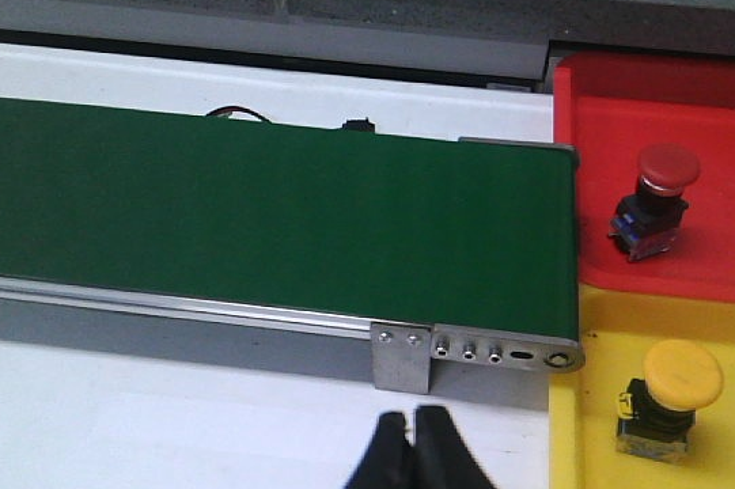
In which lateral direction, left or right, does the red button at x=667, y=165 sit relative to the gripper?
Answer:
It's right for the red button at x=667, y=165.
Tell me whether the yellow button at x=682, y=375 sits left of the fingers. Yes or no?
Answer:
no
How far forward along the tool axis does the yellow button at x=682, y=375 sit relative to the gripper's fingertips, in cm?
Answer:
Around 19.2 centimetres to go.
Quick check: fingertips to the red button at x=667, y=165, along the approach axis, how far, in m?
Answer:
0.316 metres in the pointing direction.
